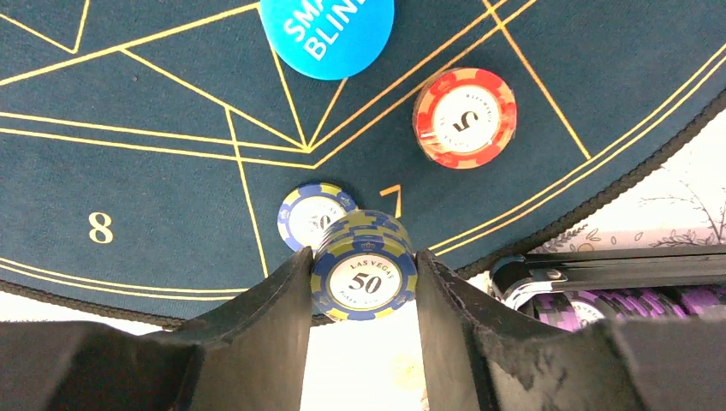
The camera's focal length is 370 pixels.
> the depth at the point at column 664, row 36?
0.149 m
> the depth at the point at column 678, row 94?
0.158 m
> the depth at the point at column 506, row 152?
0.168 m
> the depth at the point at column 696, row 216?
0.188 m
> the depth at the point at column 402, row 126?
0.162 m
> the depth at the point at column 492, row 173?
0.172 m
